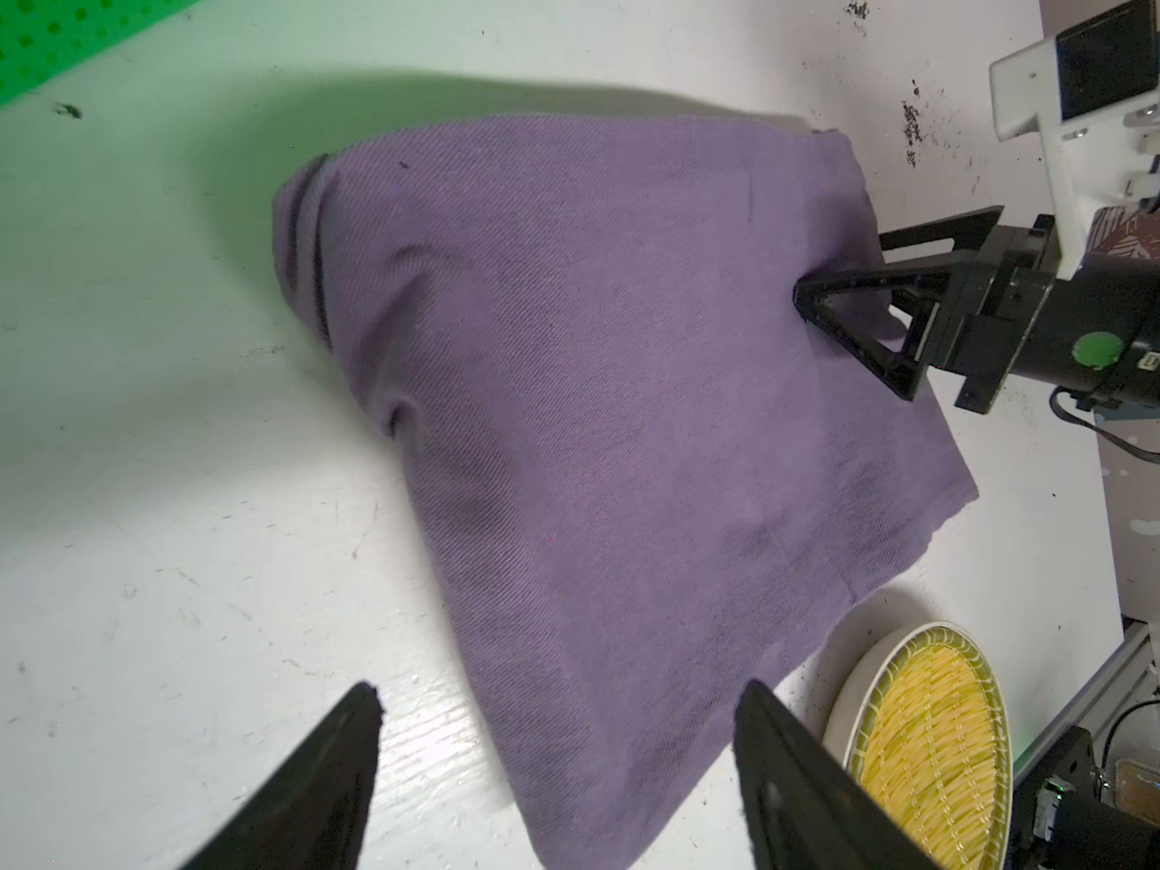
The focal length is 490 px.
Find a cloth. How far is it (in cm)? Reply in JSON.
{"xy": [613, 415], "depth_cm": 19.3}
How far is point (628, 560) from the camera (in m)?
0.20
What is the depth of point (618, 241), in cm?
19.6
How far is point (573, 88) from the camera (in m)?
0.24
